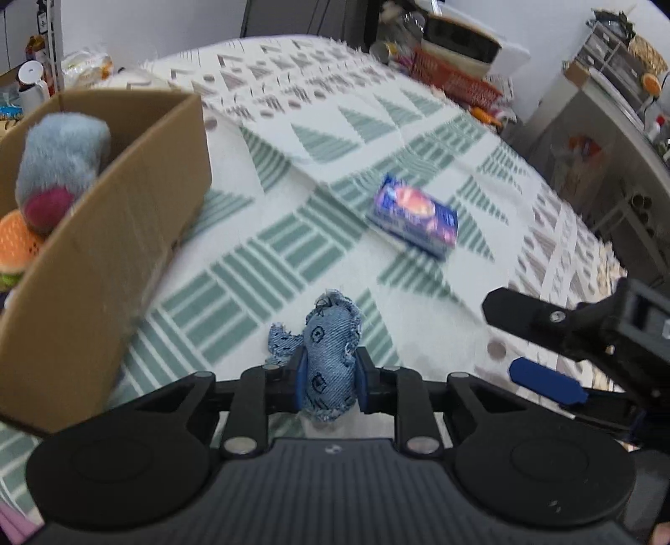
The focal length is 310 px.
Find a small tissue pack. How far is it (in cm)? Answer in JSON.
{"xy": [415, 216], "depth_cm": 22.1}
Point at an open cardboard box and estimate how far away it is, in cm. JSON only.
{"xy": [126, 235], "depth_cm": 11.8}
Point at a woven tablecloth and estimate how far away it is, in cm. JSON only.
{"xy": [377, 147], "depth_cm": 31.6}
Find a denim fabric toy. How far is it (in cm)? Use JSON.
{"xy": [331, 348], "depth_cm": 13.2}
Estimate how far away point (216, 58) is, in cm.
35.8
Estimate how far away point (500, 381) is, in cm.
19.4
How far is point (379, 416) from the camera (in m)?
0.165
